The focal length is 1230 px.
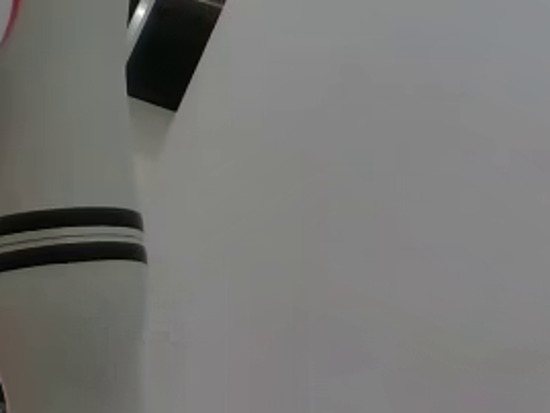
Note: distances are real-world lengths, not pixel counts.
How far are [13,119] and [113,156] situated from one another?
39 millimetres

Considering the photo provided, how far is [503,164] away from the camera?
787 mm

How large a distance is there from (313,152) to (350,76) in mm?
56

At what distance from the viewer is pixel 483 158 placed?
0.79 meters

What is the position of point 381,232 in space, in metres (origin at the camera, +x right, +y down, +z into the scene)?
(0.067, 0.016, 0.781)

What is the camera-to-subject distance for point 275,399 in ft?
2.48

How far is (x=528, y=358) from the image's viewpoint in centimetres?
75.2

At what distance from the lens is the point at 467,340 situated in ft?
2.49

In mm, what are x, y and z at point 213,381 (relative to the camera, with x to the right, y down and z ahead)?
(-38, 109, 762)

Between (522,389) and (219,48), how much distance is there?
294mm

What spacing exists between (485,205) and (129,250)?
0.38 m

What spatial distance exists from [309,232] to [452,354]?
0.383 feet

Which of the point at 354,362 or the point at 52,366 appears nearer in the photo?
the point at 52,366

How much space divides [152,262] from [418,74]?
0.688 ft

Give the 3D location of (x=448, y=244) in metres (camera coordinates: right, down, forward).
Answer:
(0.108, 0.024, 0.775)

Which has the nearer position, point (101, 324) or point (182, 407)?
point (101, 324)

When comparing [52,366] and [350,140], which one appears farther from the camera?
[350,140]

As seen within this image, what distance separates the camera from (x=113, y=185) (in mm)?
444

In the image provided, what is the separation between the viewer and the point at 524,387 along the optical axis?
2.453 feet

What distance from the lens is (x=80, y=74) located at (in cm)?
43.2

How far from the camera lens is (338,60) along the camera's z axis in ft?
2.67
